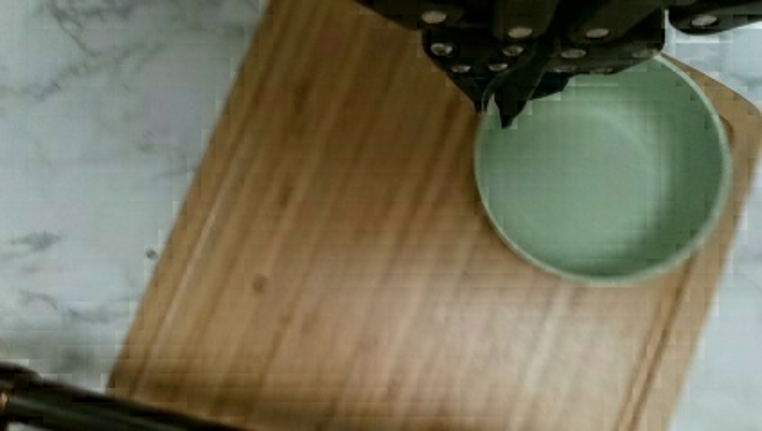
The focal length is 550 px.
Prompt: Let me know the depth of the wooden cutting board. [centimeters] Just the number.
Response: 32.5

